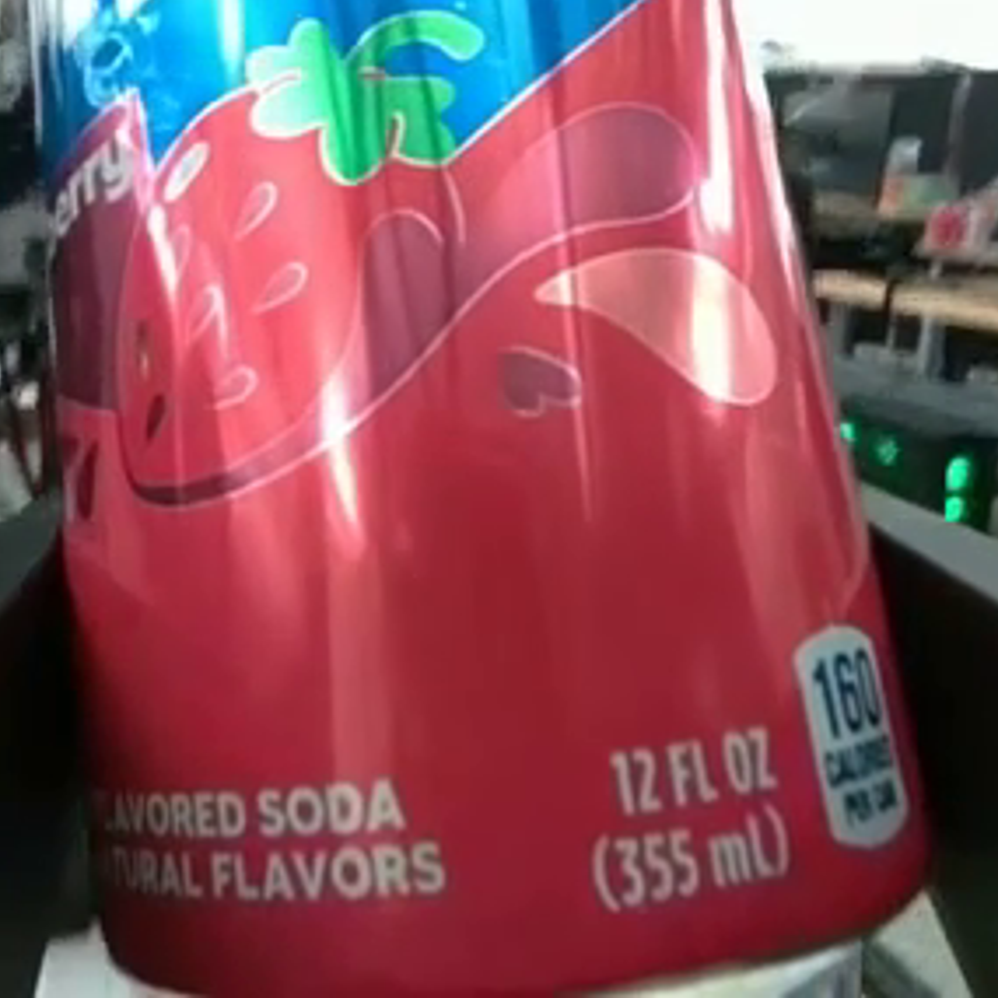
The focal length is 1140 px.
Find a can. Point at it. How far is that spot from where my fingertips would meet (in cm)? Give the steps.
Where the fingertips would meet: pixel (468, 552), depth ≈ 10.9 cm
Can: pixel (502, 730), depth ≈ 6.9 cm
Forward = object depth − fingertip depth = 6.9 − 10.9 = -4.0 cm
Right of the fingertips ≈ -0.2 cm
Down from the fingertips ≈ 0.4 cm
Total distance = √(forward² + right² + down²) = √((-4.0)² + (-0.2)² + 0.4²) = 4.0 cm
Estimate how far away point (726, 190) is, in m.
0.081
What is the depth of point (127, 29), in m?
0.085
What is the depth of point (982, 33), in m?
4.329
